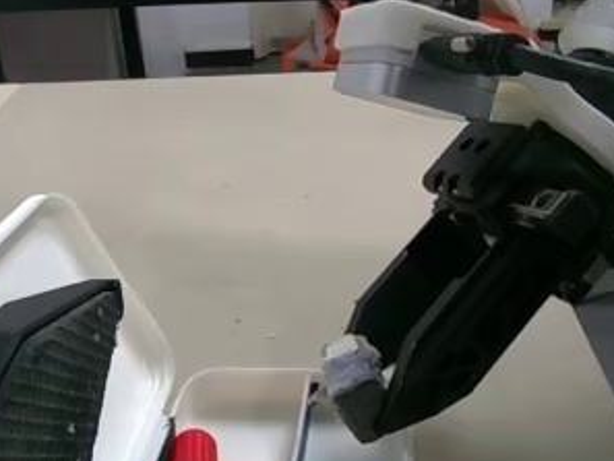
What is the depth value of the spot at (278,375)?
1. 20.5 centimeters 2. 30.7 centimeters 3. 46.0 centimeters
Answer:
2
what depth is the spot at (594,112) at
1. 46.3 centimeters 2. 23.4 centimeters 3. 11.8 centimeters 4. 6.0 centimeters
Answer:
2
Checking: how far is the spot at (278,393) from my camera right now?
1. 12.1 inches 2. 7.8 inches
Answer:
1
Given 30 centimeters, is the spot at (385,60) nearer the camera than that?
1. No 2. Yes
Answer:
2
